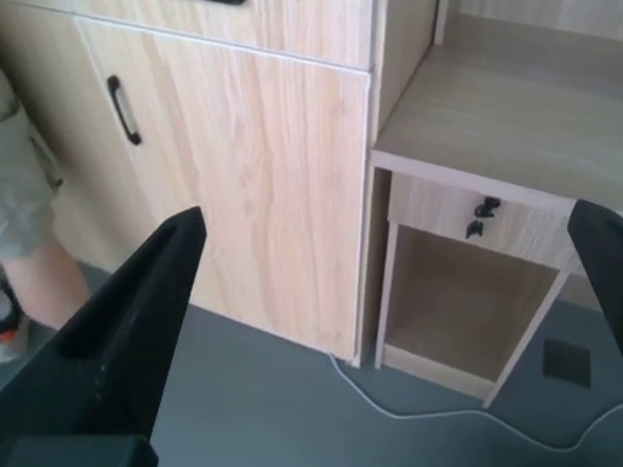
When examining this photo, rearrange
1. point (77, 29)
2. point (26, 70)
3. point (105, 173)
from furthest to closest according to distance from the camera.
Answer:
1. point (105, 173)
2. point (26, 70)
3. point (77, 29)

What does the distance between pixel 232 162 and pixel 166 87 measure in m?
0.14

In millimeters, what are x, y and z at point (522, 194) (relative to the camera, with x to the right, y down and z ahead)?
(255, -46, 554)

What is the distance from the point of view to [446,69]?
71.6 cm

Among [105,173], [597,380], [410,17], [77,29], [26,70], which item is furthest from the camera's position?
[597,380]

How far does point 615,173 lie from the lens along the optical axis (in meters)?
0.56

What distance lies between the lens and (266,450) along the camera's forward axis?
97.6cm

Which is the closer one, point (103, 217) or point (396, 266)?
point (396, 266)

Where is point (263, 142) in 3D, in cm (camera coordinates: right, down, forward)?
(-6.6, -12.6, 66.3)

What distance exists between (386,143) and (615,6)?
0.47 metres

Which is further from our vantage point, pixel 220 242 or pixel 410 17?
pixel 220 242

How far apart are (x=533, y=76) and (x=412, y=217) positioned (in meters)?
0.29

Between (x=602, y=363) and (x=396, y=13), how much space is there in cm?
91.8

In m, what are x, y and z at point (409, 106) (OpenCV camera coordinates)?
(0.138, -0.179, 0.659)

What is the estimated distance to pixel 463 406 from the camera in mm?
995

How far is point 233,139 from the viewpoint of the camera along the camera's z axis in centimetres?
68.4

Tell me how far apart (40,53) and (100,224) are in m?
0.40

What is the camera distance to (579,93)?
0.67 m

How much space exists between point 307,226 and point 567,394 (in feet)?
2.33

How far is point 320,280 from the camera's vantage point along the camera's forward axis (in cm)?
84.4

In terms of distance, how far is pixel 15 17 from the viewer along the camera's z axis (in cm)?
69.3

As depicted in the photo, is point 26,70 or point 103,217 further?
point 103,217

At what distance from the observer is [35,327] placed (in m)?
1.23
